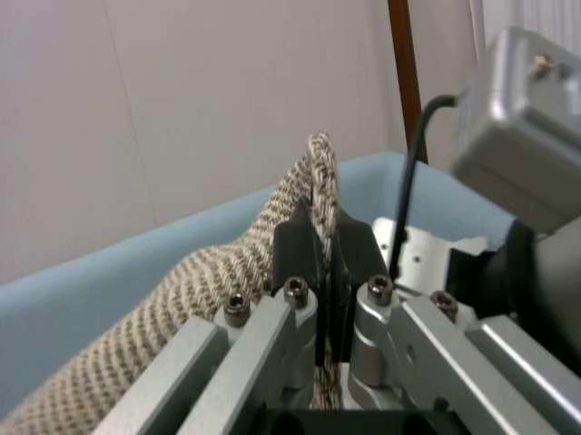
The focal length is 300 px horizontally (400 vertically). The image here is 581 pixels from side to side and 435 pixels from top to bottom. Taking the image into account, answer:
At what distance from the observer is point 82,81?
0.66 m

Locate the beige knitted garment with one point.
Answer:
[182, 299]

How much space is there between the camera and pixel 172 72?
0.71 metres

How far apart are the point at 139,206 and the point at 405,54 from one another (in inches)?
28.96

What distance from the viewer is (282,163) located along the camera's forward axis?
2.717ft

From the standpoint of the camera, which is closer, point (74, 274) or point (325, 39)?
point (74, 274)

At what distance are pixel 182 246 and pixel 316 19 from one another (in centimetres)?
59.2

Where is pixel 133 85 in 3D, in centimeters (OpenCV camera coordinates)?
(-36.4, -23.8, 69.1)

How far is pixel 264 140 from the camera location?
31.66 inches

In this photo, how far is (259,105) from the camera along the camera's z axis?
0.79 meters

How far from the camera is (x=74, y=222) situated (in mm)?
672

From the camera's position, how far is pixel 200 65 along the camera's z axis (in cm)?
73.4

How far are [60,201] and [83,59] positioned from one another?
0.804 feet

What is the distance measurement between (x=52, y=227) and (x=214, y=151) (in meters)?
0.39

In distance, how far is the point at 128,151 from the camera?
69.9 cm

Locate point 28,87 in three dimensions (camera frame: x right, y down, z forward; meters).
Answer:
(-0.555, -0.213, 0.625)
